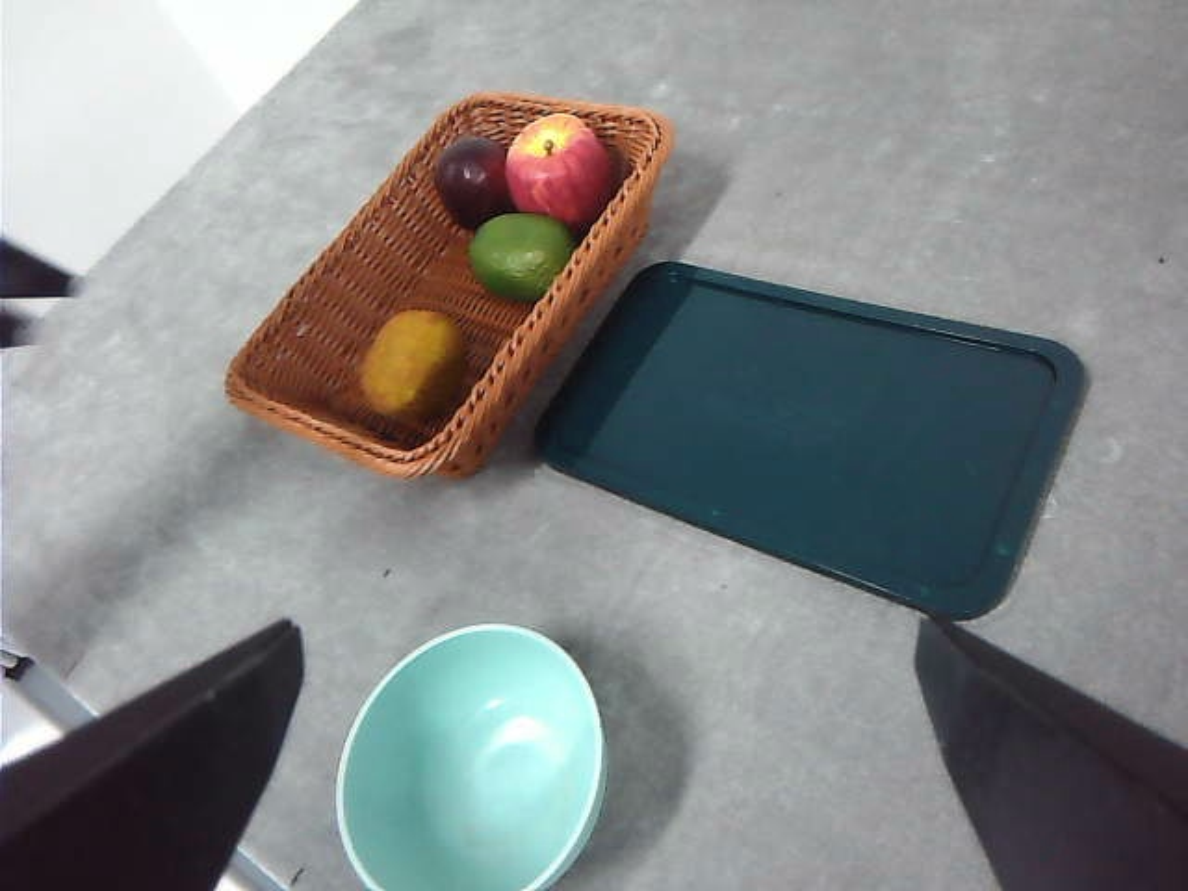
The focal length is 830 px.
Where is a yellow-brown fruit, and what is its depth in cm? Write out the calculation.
Location: (411, 362)
Edge pixels: (395, 419), (432, 310)
Size in pixels = sqrt((432 - 395)^2 + (419 - 310)^2) = 115 px
True size: about 7.3 cm
Depth = focal length * true size / size in pixels = 830 * 7.3 / 115 = 52.7 cm
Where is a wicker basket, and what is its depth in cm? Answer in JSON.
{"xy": [316, 383], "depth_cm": 56.0}
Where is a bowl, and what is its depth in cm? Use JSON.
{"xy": [476, 765], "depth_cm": 39.9}
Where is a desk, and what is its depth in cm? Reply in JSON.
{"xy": [780, 669], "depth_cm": 39.0}
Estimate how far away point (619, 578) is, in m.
0.439
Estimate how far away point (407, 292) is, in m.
0.594
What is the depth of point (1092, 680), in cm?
35.0
